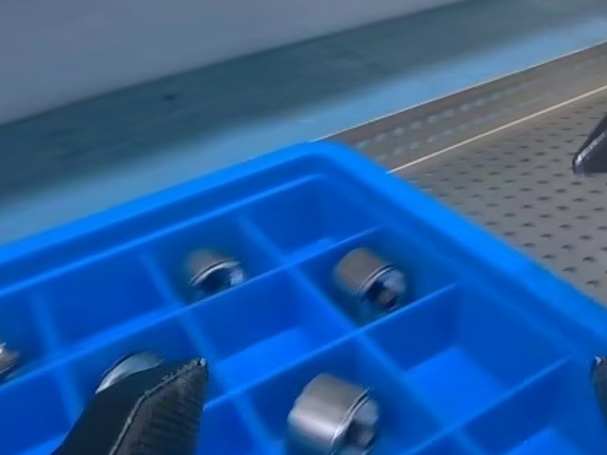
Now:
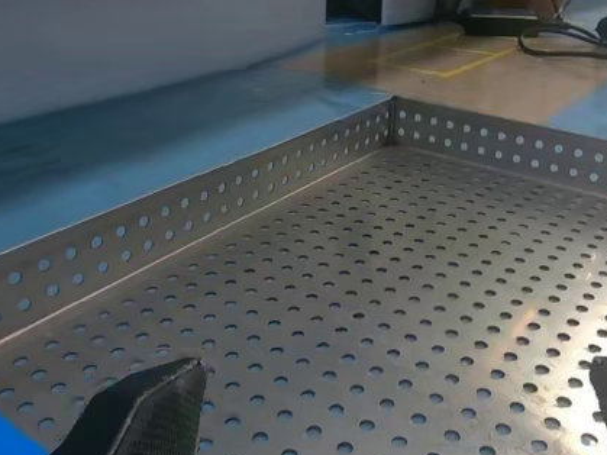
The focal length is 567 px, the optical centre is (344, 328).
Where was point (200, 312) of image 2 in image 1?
[500, 176]
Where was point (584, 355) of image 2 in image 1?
out of view
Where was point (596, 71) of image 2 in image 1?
out of view
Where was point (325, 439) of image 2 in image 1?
[591, 265]
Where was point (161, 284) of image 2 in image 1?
[469, 156]
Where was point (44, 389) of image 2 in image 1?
hidden
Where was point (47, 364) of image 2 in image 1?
hidden
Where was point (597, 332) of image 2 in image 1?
out of view
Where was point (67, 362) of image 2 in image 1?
hidden
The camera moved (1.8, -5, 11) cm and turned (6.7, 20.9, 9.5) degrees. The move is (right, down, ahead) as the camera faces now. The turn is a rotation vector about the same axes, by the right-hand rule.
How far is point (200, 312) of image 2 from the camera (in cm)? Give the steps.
Same point in image 1: (500, 176)
Lens distortion: small
With the camera's turn undone = (500, 176) rotated by (-6.7, -20.9, -9.5) degrees = (268, 243)
Parallax in y = 243 - 312 = -69 px
Pixels from centre = 243 - 328 = -85 px
Depth = (focal length · move down - pixels from centre · move ahead) / parallax = (567 · (-5) - (-85) · 11) / (-69) = (-2835 - (-935)) / (-69) = -1900 / (-69) = 27.5 cm
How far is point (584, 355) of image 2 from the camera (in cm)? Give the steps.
Same point in image 1: out of view, so can't triangulate
Estimated depth ≈ 26.1 cm
